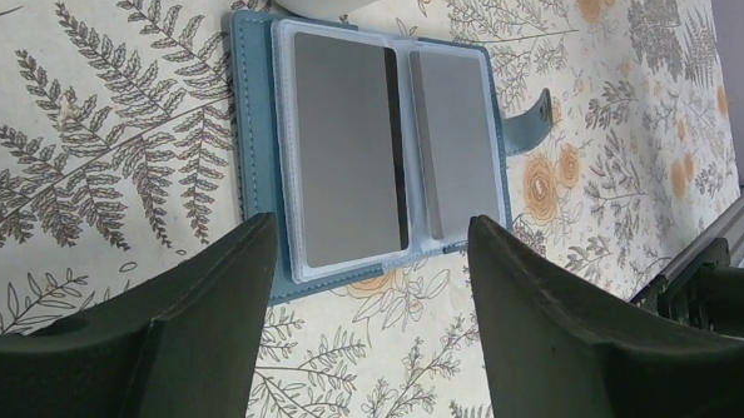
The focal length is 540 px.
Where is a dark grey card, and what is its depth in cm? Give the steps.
Pixel: (350, 148)
Edge pixels: (342, 38), (357, 259)
Size in pixels = sqrt((357 - 342)^2 + (259 - 38)^2) = 222 px
Physical size ≈ 8.6 cm
Depth = focal length * physical size / size in pixels = 540 * 8.6 / 222 = 20.9 cm
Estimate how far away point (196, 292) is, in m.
0.09
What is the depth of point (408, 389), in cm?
23.5
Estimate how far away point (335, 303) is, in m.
0.21
